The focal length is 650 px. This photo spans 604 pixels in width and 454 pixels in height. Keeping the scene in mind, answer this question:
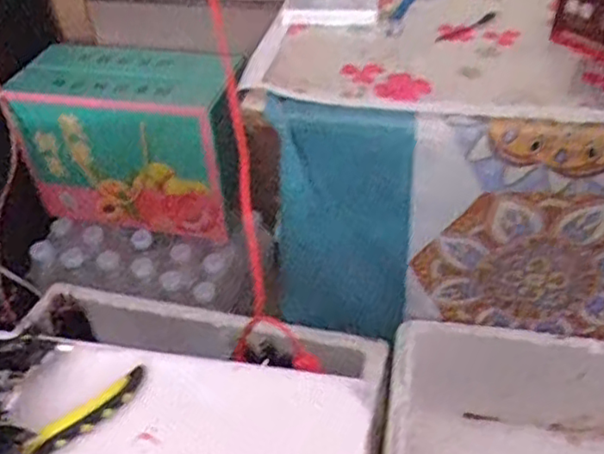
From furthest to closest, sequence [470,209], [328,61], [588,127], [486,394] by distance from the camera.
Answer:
1. [486,394]
2. [328,61]
3. [470,209]
4. [588,127]

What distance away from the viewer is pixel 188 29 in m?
0.916

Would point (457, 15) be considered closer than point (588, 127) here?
No

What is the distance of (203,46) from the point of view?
923 millimetres

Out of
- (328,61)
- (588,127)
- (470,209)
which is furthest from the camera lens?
(328,61)

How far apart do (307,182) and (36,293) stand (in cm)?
50.3

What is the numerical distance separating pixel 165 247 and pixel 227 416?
0.581 m

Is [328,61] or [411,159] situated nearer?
[411,159]

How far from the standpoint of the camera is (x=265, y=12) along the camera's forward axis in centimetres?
86.1

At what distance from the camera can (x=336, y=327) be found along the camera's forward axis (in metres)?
0.900

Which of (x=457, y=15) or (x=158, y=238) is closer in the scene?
(x=457, y=15)

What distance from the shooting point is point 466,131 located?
68.4 cm

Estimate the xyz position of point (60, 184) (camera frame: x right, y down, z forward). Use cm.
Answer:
(-36.8, -6.4, 99.6)

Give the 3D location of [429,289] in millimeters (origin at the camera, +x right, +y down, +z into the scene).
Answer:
(168, 83, 858)

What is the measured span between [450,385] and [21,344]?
628 millimetres

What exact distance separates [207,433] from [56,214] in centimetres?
70.0

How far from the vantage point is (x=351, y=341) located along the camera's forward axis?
2.794ft

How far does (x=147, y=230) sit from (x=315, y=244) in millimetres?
318

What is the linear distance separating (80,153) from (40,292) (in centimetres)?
22.9

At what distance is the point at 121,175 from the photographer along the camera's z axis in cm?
95.6

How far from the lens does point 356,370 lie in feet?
2.761

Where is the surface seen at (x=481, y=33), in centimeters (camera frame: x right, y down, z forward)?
(21.6, -23.4, 79.0)

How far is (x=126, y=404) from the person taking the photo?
465 millimetres
